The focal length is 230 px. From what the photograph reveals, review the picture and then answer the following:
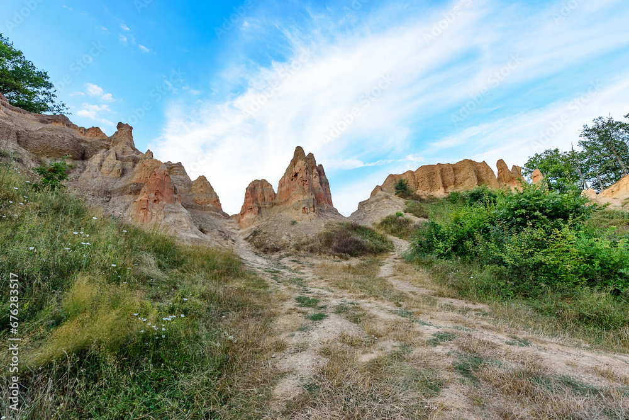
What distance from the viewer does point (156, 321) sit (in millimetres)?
2775

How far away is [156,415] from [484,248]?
7.71 m

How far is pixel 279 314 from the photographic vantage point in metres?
4.27

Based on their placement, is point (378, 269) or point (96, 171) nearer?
point (378, 269)

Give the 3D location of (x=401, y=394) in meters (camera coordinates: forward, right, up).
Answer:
(1.94, 0.73, -1.55)

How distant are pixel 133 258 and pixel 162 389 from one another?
11.3 ft

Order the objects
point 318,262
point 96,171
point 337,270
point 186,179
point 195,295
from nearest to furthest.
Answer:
point 195,295
point 337,270
point 318,262
point 96,171
point 186,179

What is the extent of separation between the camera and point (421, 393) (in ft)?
6.43

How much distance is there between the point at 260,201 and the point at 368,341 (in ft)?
78.2

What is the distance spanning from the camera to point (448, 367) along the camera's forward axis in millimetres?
2354

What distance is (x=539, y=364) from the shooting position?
2.28 m

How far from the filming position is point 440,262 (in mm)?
7680

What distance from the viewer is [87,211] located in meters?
5.20

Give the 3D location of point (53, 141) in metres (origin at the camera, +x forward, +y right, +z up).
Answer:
(16.23, -18.42, 4.79)

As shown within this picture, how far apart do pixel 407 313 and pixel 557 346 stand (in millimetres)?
1914

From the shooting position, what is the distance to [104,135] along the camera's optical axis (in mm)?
21156

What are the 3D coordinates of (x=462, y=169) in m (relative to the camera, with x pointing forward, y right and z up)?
(34.12, 21.95, 5.97)

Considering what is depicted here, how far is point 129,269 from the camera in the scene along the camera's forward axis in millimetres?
4008

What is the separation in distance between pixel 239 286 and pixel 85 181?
1837 centimetres

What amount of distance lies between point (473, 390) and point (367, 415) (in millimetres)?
990

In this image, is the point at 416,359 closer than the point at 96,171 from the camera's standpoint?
Yes

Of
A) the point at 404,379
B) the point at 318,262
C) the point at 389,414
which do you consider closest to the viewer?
the point at 389,414

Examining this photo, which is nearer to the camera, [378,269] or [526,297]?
[526,297]
